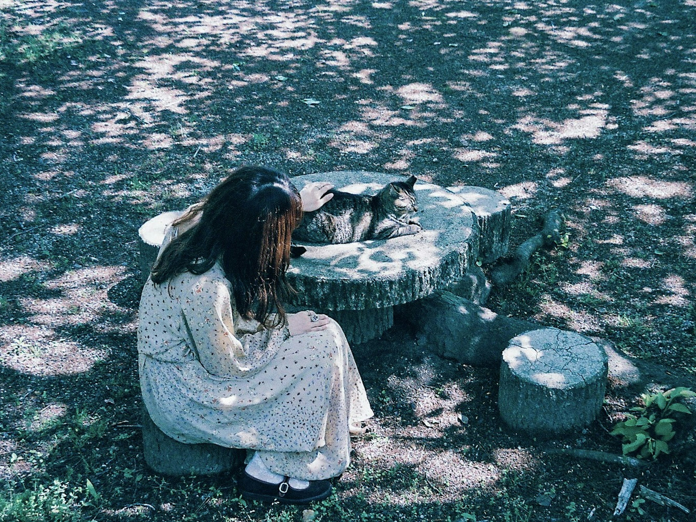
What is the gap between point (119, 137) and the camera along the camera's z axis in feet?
23.4

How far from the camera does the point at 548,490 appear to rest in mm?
3452

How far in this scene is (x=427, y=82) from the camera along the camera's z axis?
337 inches

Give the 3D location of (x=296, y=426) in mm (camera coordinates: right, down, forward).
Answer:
(-266, 846, 3279)

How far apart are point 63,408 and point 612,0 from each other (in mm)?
10439

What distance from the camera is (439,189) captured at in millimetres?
4956

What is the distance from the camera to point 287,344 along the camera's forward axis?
332 centimetres

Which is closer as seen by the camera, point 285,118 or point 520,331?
point 520,331

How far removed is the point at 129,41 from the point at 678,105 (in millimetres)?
7272

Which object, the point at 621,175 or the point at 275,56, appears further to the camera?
the point at 275,56

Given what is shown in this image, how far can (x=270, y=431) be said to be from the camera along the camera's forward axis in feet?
10.7

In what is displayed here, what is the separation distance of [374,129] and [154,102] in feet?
8.96

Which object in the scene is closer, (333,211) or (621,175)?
(333,211)

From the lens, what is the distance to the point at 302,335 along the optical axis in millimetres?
3357

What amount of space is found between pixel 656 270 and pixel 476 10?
6773 millimetres

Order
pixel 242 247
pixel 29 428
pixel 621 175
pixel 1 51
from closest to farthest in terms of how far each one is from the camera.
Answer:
1. pixel 242 247
2. pixel 29 428
3. pixel 621 175
4. pixel 1 51

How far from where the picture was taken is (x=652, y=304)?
489cm

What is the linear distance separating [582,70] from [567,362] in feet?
20.1

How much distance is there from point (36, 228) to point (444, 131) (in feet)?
14.7

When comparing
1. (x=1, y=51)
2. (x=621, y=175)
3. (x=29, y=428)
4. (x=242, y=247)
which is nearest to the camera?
(x=242, y=247)

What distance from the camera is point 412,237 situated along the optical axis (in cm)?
424

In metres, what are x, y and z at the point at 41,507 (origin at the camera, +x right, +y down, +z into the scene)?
(-1.51, 1.22, 3.16)

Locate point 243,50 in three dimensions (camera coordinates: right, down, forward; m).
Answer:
(-1.50, -3.04, 9.21)
